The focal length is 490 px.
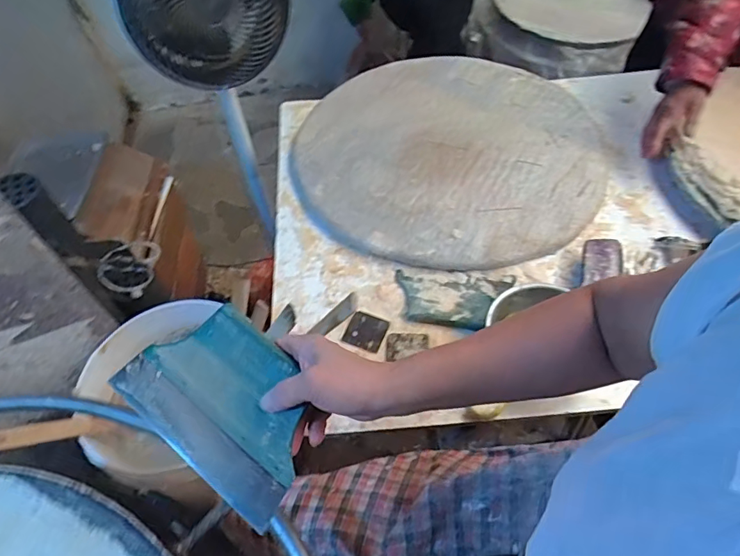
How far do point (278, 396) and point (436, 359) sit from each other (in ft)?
0.458

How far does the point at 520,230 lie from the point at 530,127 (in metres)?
0.294

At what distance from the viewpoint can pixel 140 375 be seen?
458 millimetres

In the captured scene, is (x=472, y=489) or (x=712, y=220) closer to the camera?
(x=472, y=489)

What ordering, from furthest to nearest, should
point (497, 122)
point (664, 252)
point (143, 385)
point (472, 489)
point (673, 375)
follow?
point (497, 122) > point (664, 252) > point (472, 489) > point (143, 385) > point (673, 375)

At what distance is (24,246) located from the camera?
73.6cm

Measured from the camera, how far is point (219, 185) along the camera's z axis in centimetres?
198.2

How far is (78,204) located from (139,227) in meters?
0.264

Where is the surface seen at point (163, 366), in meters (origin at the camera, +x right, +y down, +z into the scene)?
(-0.192, 0.083, 0.456)

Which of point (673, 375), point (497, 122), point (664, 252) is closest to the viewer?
point (673, 375)

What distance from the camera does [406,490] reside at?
561 millimetres

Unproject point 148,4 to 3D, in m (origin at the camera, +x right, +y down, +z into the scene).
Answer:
(-0.356, -0.439, 0.788)

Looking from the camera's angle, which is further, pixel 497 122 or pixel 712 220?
pixel 497 122

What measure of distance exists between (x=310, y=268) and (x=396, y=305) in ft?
0.556

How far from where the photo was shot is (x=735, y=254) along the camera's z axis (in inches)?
10.23

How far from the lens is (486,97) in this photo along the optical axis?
1.077 meters

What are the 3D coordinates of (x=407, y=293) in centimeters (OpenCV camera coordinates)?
(6.2, 2.6, 81.2)

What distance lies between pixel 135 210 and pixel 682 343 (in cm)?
126.8

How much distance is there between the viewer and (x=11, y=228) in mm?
714

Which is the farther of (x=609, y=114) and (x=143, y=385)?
(x=609, y=114)

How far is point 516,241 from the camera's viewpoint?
2.772ft

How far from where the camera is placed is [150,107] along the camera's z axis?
7.794ft

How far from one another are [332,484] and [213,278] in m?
1.220
